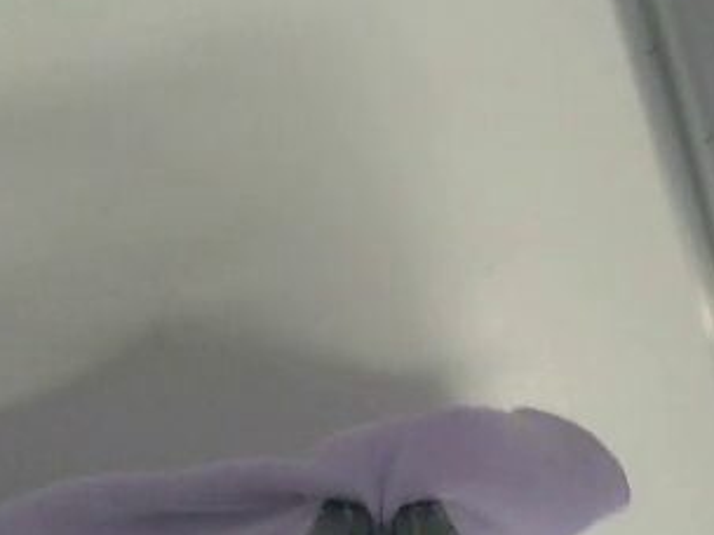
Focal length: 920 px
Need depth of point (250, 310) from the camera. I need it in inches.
12.5 inches
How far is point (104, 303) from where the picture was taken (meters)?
0.308 meters
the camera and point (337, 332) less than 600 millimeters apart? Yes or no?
yes
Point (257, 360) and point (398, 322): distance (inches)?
2.1 inches
